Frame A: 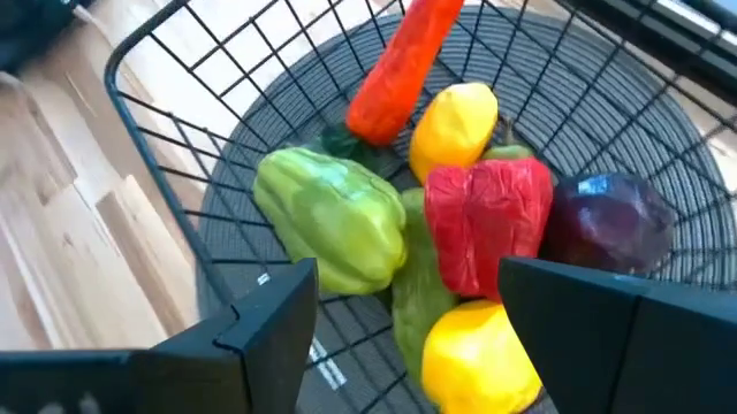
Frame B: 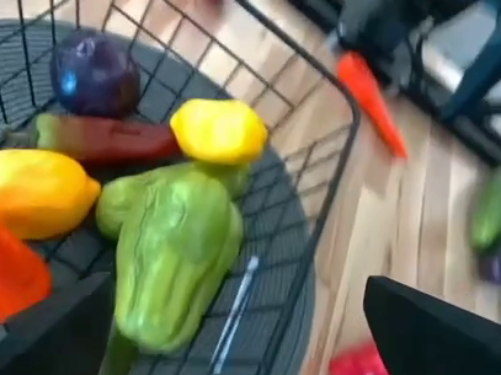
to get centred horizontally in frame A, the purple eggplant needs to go left.
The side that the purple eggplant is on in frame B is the left.
